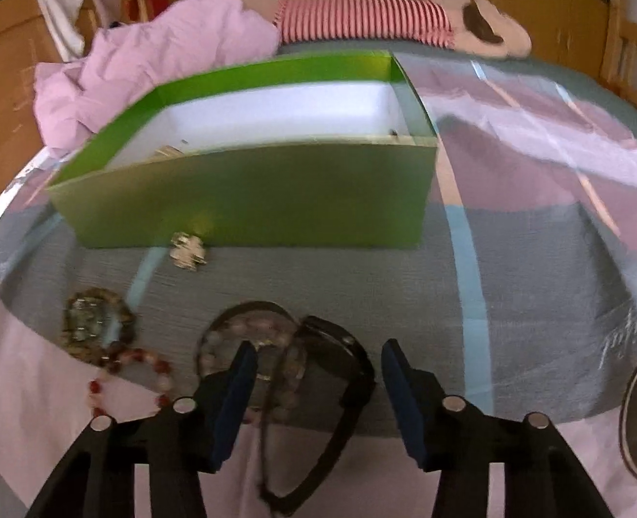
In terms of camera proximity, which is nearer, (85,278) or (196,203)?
(196,203)

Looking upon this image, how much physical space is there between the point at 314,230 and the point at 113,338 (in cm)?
14.3

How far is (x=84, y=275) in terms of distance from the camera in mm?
188

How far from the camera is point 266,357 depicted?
0.450ft

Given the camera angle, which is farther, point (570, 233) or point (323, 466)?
point (570, 233)

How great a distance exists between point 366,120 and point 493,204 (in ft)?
0.521

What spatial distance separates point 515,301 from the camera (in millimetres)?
144

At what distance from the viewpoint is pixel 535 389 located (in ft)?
0.360

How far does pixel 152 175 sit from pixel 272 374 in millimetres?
124

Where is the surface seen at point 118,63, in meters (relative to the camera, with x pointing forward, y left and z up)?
(0.396, 0.393, 0.391)

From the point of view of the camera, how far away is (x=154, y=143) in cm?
28.6

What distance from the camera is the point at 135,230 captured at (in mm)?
185

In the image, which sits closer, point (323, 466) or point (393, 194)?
point (323, 466)

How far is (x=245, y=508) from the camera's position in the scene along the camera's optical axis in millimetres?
92

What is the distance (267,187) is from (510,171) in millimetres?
194

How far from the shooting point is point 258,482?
10.0 cm

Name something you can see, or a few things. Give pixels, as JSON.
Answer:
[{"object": "black wristwatch", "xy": [340, 363]}]

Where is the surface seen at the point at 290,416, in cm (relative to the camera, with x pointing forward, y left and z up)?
(12.0, 1.3, -7.0)
